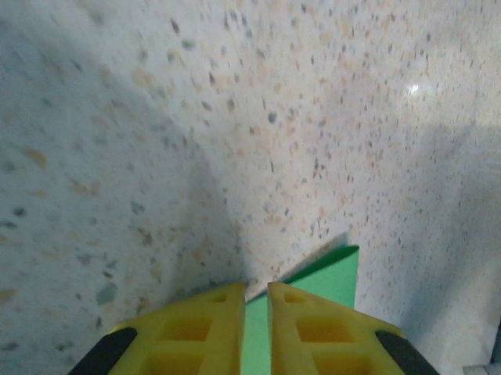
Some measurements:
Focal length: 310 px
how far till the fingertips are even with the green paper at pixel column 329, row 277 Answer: 2.7 centimeters
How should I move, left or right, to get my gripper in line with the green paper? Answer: right
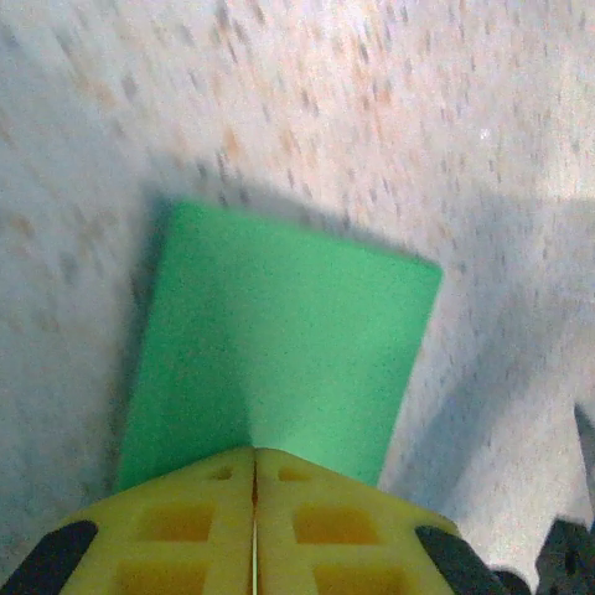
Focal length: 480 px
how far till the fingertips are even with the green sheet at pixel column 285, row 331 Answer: 1.2 centimeters
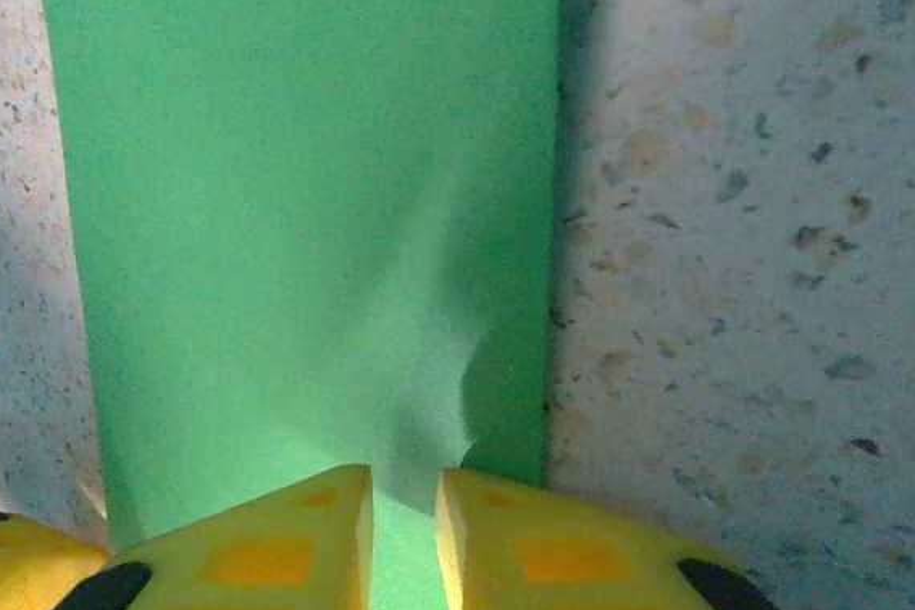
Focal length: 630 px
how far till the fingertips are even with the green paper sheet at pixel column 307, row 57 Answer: 1.7 centimeters
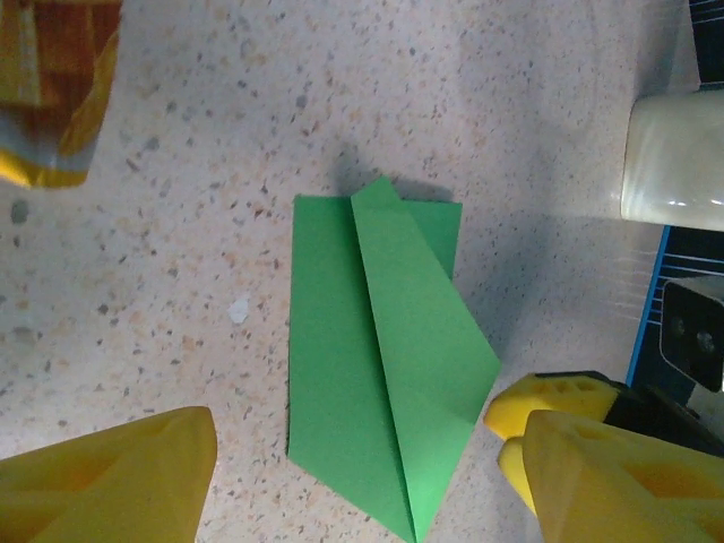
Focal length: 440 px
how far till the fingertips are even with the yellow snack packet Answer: 1.5 centimeters
